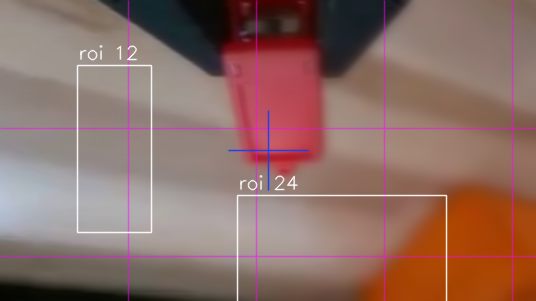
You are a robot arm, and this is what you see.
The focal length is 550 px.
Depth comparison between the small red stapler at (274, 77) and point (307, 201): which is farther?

Point (307, 201), by depth.

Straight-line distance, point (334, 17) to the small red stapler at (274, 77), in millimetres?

The distance is about 22 millimeters.

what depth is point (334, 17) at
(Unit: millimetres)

Roughly 78 millimeters.

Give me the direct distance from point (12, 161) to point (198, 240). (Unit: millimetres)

Somewhere around 79 millimeters.

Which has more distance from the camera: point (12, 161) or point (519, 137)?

The more distant is point (519, 137).

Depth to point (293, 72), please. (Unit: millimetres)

The camera is 97 millimeters from point (293, 72).

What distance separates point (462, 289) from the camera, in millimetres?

Depth: 215 millimeters.

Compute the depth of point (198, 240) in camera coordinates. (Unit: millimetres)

237 millimeters.

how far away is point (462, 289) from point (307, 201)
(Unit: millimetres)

Estimated: 72 millimeters.

